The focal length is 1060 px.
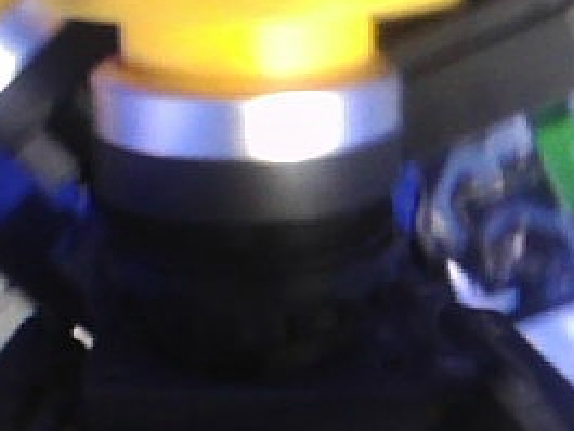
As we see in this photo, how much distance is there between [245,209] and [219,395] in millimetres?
18

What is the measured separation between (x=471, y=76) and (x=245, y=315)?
39 mm

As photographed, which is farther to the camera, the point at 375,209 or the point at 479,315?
the point at 479,315

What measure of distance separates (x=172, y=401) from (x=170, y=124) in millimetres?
26

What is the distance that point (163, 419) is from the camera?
0.098 m

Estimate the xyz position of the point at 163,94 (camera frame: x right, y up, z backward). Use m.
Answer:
(-0.010, 0.010, -0.089)

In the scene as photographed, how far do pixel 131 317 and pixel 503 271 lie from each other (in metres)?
0.047

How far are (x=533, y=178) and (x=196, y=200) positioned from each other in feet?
0.152

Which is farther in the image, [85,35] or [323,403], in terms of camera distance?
[85,35]

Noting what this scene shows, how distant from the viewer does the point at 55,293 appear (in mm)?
134

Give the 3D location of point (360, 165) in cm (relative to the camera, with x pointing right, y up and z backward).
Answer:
(0.7, 0.4, -9.5)

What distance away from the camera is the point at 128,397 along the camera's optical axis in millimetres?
97

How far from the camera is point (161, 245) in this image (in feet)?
0.317

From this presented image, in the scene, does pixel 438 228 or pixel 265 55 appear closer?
pixel 265 55

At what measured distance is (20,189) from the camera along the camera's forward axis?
0.479 feet

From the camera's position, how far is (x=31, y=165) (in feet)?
0.401

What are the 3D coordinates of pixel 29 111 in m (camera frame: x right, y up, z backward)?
(-0.030, 0.012, -0.121)

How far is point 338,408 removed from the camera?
9.8 cm

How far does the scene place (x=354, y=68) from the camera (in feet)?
0.311

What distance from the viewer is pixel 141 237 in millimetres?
97
